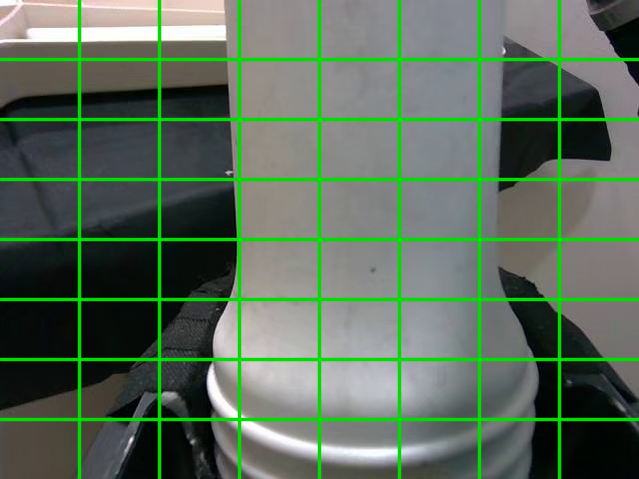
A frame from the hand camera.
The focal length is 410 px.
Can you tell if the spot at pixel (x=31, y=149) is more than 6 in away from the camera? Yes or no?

yes

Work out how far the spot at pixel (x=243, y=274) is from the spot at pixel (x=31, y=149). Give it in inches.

They're about 8.5 in apart.

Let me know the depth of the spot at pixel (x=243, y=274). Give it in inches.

Roughly 2.5 in.

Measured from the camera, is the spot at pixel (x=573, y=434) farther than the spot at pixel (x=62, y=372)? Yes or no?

no

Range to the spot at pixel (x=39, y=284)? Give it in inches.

Around 7.0 in.

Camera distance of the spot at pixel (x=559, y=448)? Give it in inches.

It's roughly 2.4 in from the lens.

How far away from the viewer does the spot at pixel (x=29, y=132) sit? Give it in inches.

Approximately 8.8 in.

